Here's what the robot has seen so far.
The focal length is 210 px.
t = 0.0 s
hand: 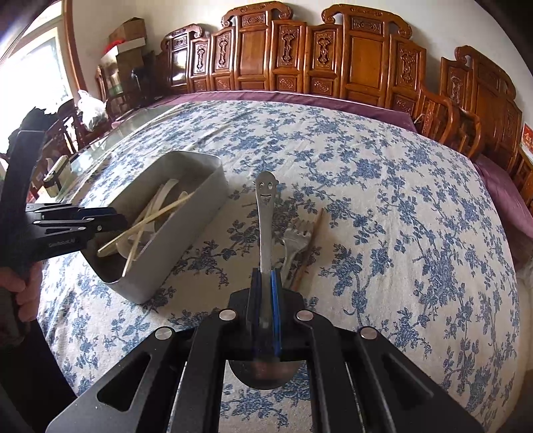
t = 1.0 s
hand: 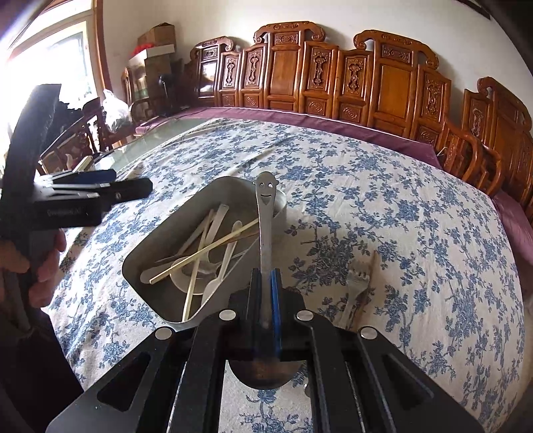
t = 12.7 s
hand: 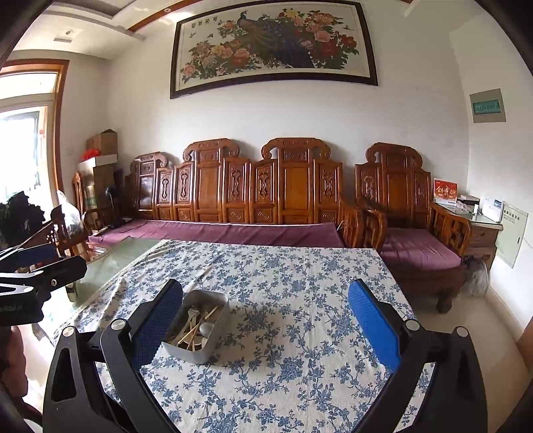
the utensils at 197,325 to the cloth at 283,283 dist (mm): 317
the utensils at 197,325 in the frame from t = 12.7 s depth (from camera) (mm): 442
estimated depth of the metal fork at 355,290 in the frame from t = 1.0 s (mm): 211
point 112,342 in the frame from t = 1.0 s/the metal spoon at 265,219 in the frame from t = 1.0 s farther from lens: point 112,342 in the frame from t = 1.0 s
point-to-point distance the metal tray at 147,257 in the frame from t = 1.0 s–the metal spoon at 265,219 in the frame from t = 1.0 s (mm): 175
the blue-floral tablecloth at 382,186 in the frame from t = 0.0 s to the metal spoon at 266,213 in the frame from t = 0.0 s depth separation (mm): 131
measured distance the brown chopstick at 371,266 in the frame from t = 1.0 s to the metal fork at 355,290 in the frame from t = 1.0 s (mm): 48
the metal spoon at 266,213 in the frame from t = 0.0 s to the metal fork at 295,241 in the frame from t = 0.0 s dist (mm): 71
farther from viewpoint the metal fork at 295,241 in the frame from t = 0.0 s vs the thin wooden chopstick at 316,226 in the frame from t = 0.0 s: thin wooden chopstick
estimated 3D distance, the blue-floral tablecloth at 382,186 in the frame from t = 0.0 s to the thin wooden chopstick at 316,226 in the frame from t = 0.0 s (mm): 145
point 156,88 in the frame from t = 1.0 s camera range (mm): 1360
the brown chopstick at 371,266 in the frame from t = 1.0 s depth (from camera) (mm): 237
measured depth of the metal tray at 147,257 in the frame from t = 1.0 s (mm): 226
